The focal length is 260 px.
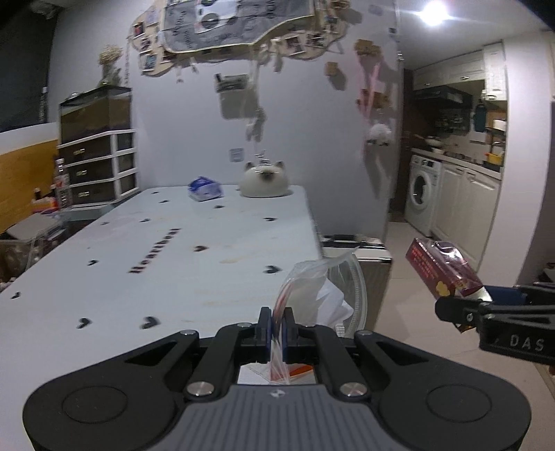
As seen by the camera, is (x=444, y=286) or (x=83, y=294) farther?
(x=83, y=294)

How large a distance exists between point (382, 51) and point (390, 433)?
3.930 ft

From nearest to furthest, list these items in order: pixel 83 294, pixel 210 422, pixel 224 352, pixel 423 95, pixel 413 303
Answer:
pixel 210 422 → pixel 224 352 → pixel 83 294 → pixel 413 303 → pixel 423 95

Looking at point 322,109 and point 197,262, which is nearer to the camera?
point 197,262

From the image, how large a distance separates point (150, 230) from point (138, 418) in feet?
2.136

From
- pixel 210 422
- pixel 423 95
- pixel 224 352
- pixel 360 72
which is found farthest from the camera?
pixel 423 95

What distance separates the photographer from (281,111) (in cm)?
91.6

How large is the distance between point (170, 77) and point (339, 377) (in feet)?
3.924

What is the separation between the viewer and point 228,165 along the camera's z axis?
1.025 metres

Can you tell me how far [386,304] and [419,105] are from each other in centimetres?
264.1

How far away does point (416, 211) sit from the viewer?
8.625ft

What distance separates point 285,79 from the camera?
2.797 ft

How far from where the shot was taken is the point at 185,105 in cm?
90.6

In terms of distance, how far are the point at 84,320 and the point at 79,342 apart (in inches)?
1.95

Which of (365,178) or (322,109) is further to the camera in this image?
(365,178)

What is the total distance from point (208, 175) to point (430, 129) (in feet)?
9.910

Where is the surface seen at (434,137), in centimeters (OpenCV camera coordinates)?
(193.0, -141.9, 251.9)

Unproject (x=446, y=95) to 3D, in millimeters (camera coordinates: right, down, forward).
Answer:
(1759, -1633, 1875)

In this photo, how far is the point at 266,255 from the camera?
507 millimetres

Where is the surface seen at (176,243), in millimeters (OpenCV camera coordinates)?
(-226, -22, 552)

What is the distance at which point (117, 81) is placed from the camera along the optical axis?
82.4 cm

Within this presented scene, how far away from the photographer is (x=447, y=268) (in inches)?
6.82

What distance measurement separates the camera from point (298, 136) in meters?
0.959
